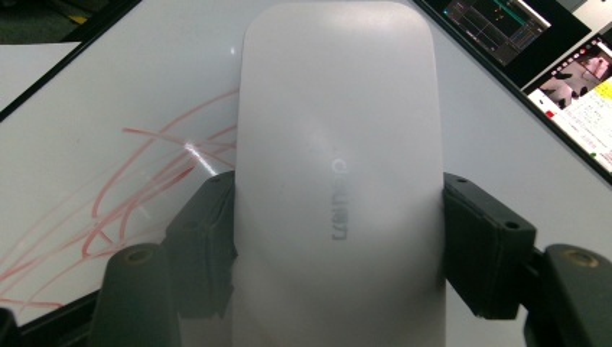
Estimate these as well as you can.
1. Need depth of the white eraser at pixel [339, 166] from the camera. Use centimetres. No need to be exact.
9 centimetres
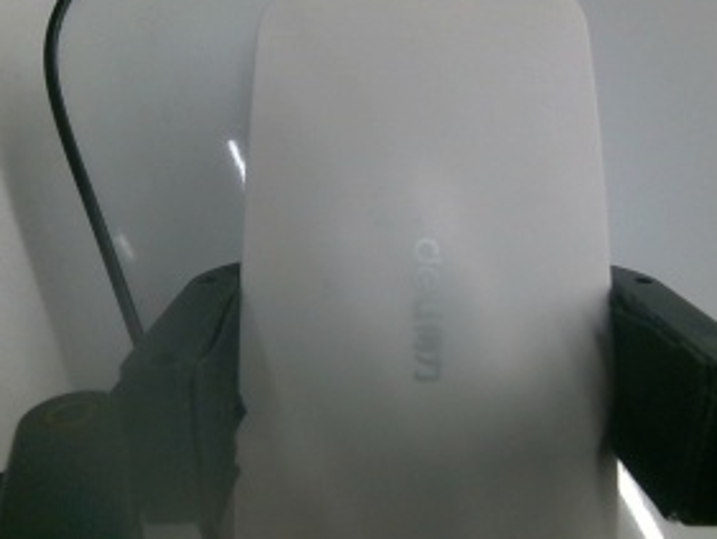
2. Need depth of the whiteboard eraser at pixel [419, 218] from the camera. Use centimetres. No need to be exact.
9 centimetres
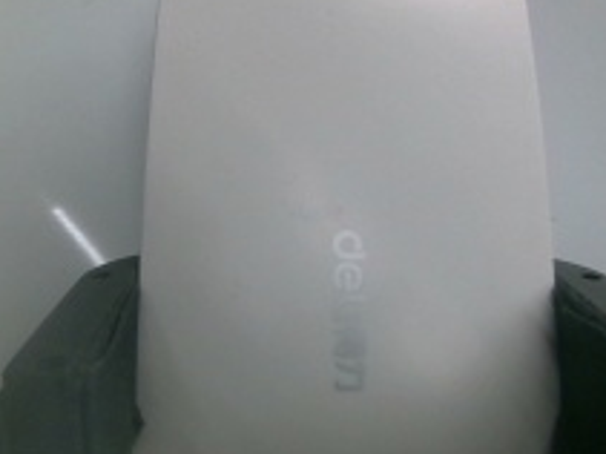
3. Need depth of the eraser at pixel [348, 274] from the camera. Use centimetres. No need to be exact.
9 centimetres
